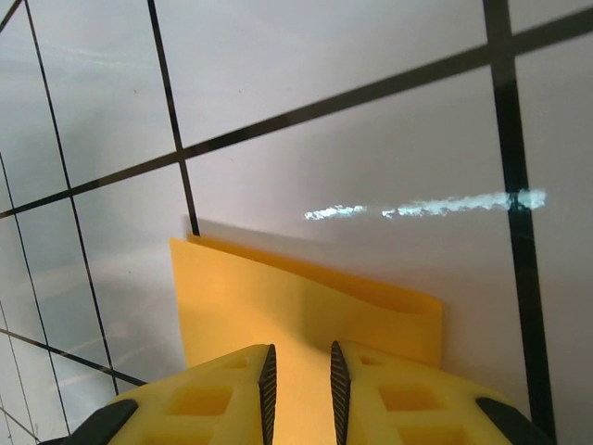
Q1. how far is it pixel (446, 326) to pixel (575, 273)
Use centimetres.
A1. Roughly 2.7 cm.

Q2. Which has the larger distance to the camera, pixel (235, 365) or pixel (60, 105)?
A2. Pixel (60, 105).

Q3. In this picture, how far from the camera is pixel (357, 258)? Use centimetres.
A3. Roughly 9.3 cm.

